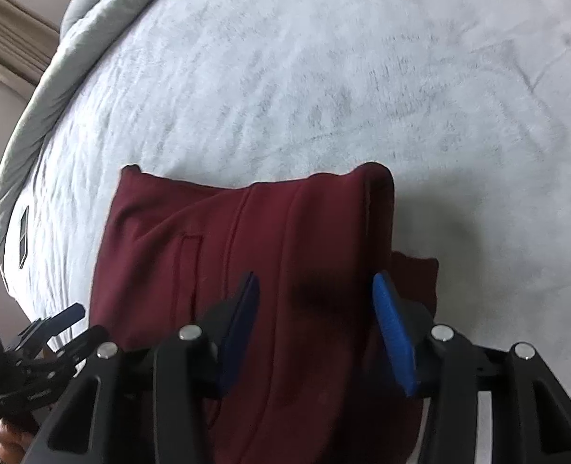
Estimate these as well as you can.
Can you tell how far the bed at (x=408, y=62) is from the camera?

around 0.20 m

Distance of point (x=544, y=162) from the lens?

around 0.14 m

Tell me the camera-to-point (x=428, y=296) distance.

around 0.15 m

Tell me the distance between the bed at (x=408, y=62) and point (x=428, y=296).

around 0.19 m

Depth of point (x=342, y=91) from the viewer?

around 0.22 m

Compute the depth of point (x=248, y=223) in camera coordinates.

around 0.18 m

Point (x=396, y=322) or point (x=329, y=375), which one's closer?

point (x=396, y=322)

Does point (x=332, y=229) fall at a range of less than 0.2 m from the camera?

yes

